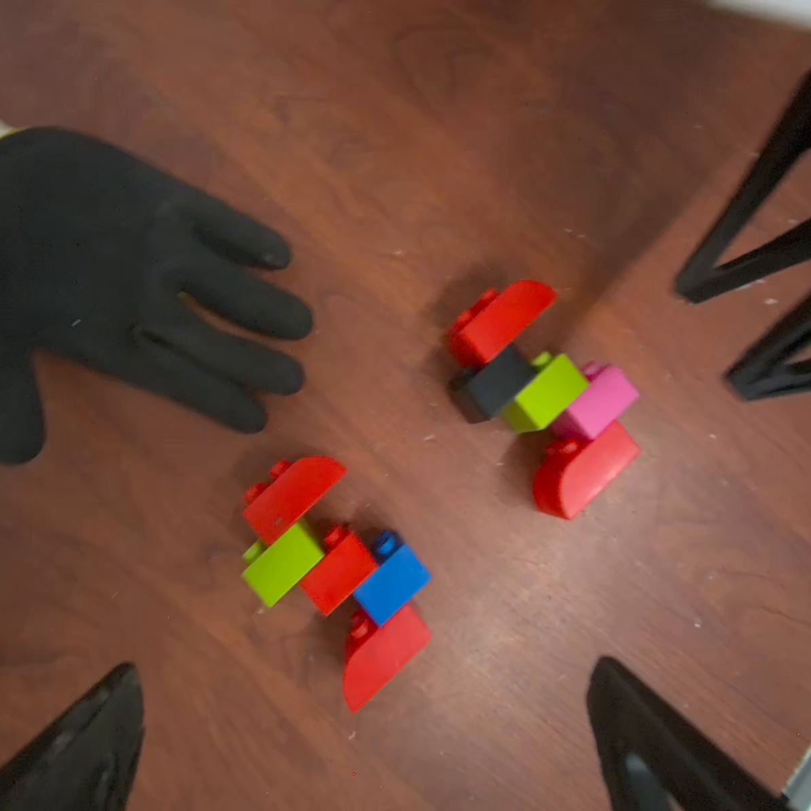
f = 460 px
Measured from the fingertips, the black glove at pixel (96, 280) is 8.0 inches away.
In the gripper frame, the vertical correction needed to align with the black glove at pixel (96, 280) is 1.8 inches up.
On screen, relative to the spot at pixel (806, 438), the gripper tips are lower.
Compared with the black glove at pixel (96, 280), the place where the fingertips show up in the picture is lower.
